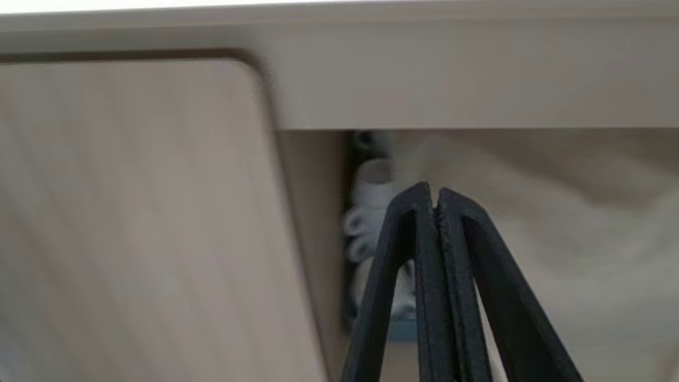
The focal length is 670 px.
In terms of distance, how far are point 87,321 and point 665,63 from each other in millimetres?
597

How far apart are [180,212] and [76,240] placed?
0.380 feet

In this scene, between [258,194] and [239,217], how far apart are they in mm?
33

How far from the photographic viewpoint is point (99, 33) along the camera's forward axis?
49.1 centimetres

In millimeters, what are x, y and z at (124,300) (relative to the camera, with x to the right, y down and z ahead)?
(-215, 111, 682)

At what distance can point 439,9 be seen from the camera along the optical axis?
1.450 ft

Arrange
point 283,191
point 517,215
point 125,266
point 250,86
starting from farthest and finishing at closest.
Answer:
point 517,215 → point 125,266 → point 283,191 → point 250,86

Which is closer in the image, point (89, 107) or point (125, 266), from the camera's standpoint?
point (89, 107)

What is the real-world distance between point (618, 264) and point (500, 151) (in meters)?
0.181

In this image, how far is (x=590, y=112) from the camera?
1.582 ft

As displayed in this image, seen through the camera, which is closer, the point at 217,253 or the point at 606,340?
the point at 217,253

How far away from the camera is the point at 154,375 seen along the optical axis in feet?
2.527

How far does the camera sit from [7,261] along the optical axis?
66.5 cm

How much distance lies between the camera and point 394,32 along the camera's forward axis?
1.510 feet

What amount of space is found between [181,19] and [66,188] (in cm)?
20.3

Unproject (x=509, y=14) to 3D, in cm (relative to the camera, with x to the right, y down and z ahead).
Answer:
(11.0, -11.4, 43.8)

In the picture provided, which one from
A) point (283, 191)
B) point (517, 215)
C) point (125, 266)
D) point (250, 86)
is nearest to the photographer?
point (250, 86)

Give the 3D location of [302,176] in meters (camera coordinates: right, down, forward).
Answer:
(-0.032, -0.013, 0.609)

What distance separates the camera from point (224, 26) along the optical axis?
0.475m

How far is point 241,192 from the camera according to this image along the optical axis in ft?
1.844

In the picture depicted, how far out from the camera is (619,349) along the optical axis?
75.0 centimetres

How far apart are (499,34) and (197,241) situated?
0.319 m
